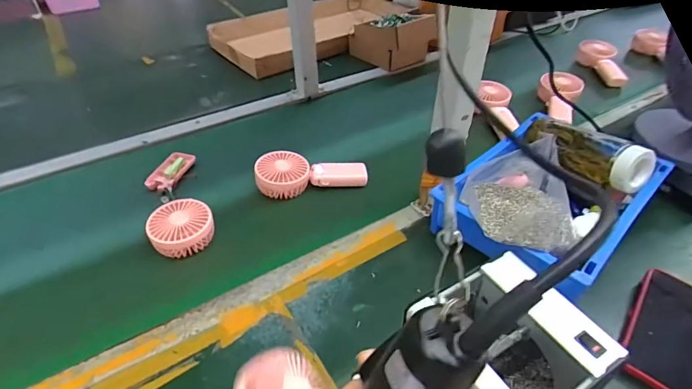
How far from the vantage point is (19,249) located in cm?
63.2

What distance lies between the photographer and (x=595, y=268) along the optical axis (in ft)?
1.496

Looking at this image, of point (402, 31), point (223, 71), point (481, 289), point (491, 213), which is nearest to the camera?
point (481, 289)

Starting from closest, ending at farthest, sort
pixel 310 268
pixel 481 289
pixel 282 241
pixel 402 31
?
pixel 481 289 < pixel 310 268 < pixel 282 241 < pixel 402 31

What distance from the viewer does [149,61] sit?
1.068 m

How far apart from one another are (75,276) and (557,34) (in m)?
1.302

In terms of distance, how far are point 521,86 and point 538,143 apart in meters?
0.553

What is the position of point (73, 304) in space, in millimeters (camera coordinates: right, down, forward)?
(-393, 159, 605)

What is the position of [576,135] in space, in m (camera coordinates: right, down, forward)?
(0.350, -0.089, 0.637)

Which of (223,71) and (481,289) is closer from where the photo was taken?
(481,289)

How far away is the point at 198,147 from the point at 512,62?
2.724ft

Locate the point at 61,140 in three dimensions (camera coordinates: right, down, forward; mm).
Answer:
(-608, -116, 896)

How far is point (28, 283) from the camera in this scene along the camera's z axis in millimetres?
591

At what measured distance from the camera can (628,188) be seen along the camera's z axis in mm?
545

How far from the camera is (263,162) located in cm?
69.1

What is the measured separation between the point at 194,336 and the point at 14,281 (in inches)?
12.23

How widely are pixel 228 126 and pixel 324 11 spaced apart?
67.7cm

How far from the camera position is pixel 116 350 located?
19.20 inches

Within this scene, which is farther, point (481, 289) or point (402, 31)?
point (402, 31)

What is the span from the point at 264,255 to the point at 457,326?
51.2cm

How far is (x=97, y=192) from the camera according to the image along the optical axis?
2.288ft

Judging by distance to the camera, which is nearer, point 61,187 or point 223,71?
point 61,187

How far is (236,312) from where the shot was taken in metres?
0.523
